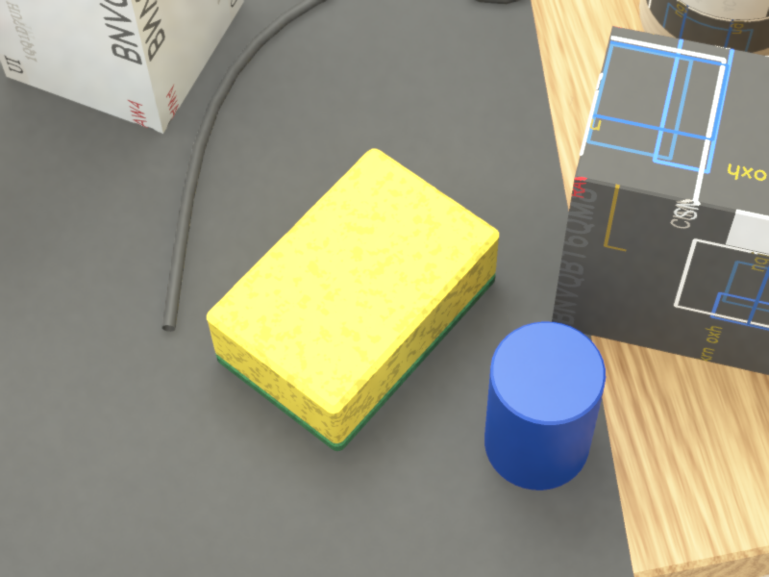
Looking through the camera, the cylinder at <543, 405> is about 20.0 inches away.
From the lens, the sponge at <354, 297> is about 21.8 inches away.
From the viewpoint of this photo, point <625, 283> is 21.5 inches away.
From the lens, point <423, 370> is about 22.8 inches away.
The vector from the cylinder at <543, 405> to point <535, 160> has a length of 5.7 inches.
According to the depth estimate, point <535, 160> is 24.5 inches from the camera.
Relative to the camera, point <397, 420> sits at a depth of 22.4 inches.
